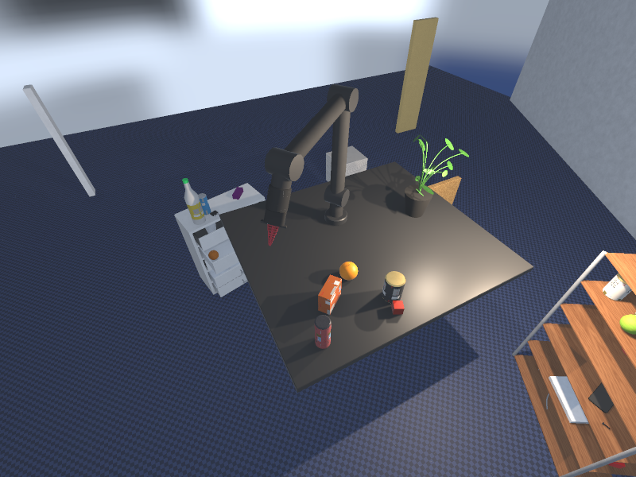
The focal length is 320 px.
The distance from the box at [329, 294] to the block at [397, 307] is 25.6 centimeters.
Going straight from the can at [393, 286] to the point at [524, 385] covers 133.6 centimeters.
From the lens, the point at [340, 283] is about 119.2 centimeters away.
The camera's distance to the can at [393, 286] comes out to 114.7 centimeters.
The z-distance from the camera to the block at [397, 307] is 116.3 centimeters.
The depth at the point at [355, 269] is 126.8 centimeters.
